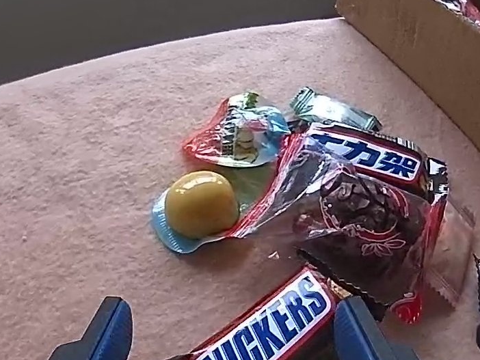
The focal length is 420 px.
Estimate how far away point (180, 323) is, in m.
0.139
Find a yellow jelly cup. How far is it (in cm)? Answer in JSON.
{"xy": [201, 203], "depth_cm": 15.5}
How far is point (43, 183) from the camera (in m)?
0.175
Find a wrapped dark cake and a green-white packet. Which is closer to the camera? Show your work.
Wrapped dark cake: pixel (351, 220), depth ≈ 13.8 cm
Green-white packet: pixel (329, 111), depth ≈ 21.0 cm
Compare the depths: 13.8 < 21.0
Closer to the camera: wrapped dark cake
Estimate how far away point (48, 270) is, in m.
0.148
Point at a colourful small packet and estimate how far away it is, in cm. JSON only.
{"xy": [241, 138], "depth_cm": 17.6}
